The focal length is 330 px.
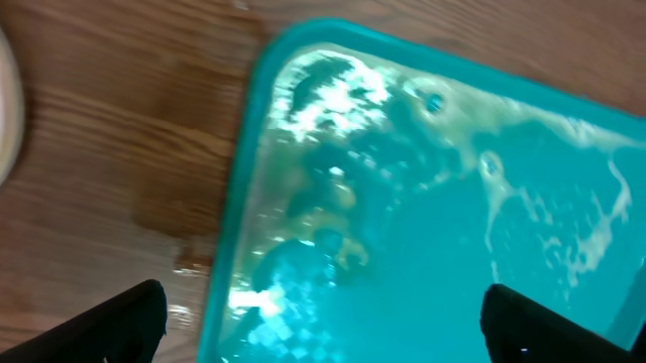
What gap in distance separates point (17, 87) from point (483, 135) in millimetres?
319

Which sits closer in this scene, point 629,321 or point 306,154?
point 306,154

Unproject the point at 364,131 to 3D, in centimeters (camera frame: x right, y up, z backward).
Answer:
(3.0, 3.7, -24.0)

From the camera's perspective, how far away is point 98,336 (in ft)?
0.222

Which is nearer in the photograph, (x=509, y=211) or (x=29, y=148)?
(x=29, y=148)

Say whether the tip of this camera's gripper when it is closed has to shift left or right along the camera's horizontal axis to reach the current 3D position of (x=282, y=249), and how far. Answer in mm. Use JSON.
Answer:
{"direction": "left", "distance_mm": 31}

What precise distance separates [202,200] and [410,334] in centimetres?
21.3

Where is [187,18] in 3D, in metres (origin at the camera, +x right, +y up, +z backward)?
(-0.087, 0.104, -0.206)

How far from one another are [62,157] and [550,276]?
1.339ft

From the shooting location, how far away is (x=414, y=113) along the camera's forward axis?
0.243 m

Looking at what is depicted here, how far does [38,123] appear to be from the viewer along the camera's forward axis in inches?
8.06

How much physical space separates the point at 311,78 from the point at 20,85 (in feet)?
0.587

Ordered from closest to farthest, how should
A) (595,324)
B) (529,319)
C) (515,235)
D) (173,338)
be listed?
(529,319)
(173,338)
(515,235)
(595,324)

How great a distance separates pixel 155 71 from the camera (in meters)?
0.210

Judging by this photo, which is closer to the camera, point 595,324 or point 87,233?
point 87,233

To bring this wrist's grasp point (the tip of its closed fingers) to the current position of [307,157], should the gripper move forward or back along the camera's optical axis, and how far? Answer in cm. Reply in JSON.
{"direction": "forward", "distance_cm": 14.2}

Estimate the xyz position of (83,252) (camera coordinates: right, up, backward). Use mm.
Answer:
(-169, -49, -228)

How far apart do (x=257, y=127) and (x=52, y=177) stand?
0.452 feet

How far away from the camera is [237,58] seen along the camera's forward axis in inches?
8.54

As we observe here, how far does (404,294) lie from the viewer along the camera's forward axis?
0.280 m

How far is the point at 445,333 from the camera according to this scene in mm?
298

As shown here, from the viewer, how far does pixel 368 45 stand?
222mm

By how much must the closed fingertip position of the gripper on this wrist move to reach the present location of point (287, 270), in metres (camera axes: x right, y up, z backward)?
(-0.028, -0.035, -0.161)

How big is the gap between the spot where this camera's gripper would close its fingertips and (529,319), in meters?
0.052

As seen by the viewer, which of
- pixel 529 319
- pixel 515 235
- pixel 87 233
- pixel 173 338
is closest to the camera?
pixel 529 319

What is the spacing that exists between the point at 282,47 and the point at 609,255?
0.354 metres

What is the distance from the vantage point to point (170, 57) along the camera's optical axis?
0.210m
